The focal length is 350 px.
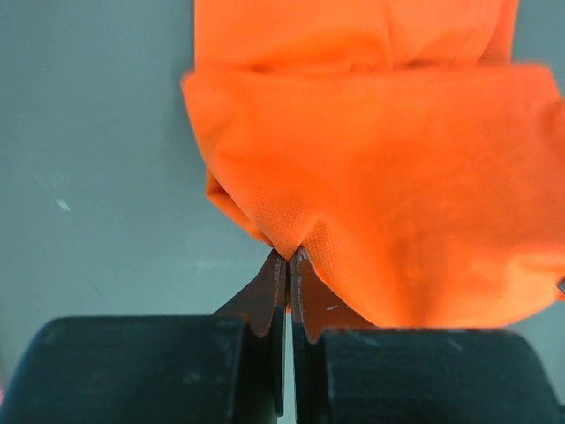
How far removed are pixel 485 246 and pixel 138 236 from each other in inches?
8.05

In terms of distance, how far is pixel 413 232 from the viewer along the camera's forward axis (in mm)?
185

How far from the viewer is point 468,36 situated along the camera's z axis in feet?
0.69

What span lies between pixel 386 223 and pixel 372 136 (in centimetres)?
5.5

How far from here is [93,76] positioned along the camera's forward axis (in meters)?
0.20

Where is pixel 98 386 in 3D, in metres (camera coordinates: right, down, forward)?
(-0.017, 0.016, 0.030)

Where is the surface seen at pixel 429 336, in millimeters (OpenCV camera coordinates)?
(14, 12, 33)

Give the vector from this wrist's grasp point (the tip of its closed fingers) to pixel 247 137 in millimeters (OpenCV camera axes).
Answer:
(-21, -58, 31)

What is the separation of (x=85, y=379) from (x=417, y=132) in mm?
213

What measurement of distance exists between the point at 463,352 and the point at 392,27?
21.3 cm

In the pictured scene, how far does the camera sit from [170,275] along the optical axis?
0.785 ft

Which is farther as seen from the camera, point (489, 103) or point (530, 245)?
point (489, 103)

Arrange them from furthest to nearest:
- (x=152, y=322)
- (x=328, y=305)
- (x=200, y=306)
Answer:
(x=200, y=306), (x=328, y=305), (x=152, y=322)

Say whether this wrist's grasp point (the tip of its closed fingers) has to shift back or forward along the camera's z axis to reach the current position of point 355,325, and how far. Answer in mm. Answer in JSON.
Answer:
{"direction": "back", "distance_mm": 116}

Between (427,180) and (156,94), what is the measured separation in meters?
0.17

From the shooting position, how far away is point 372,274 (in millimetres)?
155

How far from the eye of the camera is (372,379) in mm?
30

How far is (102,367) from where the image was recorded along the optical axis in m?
0.03

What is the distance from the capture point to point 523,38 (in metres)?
0.24

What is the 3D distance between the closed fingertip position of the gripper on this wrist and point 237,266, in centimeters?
10.7

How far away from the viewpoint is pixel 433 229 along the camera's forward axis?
182mm

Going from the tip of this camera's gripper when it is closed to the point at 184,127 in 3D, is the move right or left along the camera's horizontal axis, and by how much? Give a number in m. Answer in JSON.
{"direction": "left", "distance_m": 0.064}

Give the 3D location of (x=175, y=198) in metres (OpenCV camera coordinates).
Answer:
(-0.073, -0.009, 0.225)

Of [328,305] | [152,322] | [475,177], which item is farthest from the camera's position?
[475,177]

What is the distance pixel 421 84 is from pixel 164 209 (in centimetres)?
18.1

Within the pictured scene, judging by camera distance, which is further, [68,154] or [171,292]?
[171,292]

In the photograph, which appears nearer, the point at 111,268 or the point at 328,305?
the point at 328,305
